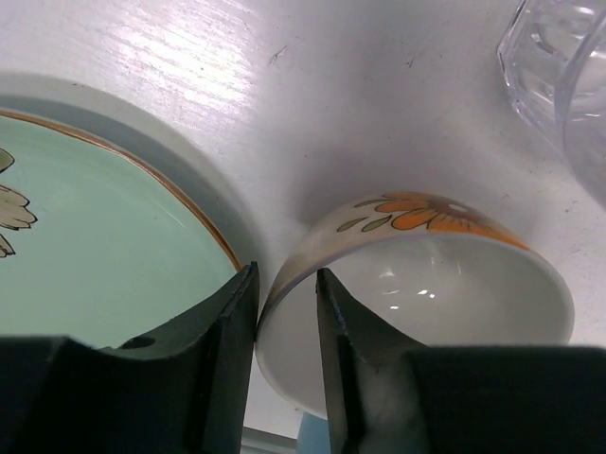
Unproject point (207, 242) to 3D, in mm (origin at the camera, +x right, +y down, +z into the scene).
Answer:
(-44, 6, 173)

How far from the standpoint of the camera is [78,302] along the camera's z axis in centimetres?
21.3

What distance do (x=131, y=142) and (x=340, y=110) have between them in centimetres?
9.1

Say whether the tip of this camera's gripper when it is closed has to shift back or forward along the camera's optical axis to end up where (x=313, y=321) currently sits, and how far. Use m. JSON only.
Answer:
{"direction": "forward", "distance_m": 0.024}

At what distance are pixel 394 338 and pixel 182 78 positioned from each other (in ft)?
0.41

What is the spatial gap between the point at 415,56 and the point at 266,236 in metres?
0.10

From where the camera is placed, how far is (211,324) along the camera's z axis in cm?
8.6

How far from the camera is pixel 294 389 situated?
158mm

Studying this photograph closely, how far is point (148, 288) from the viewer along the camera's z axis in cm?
20.6

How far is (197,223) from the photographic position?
0.525 feet

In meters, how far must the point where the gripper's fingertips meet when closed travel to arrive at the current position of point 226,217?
0.05

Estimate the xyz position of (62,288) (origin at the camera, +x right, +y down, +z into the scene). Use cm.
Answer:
(-13.5, 3.3, 20.6)

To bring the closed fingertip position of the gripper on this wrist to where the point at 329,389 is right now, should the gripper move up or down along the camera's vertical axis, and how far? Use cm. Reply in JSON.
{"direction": "down", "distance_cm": 2.7}

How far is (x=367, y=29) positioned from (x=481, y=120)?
0.197 ft

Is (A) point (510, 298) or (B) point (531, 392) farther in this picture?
(A) point (510, 298)

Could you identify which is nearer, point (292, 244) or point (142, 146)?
point (142, 146)

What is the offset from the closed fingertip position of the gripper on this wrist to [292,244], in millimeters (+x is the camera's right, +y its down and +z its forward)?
(1, -10, 42)

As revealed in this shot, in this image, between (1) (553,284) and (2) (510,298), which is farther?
(2) (510,298)

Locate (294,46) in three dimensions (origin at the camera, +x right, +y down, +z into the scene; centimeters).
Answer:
(-0.2, -6.8, 13.7)

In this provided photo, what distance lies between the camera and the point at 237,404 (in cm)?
11.4

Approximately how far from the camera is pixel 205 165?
0.545 ft

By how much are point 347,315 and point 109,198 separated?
0.418ft

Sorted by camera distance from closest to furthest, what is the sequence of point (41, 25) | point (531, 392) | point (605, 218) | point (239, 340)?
point (531, 392), point (239, 340), point (41, 25), point (605, 218)

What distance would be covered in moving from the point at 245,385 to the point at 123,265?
0.10m

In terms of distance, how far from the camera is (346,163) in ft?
0.54

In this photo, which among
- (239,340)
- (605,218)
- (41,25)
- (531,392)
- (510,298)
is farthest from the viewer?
(605,218)

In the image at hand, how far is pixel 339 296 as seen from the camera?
10.7 cm
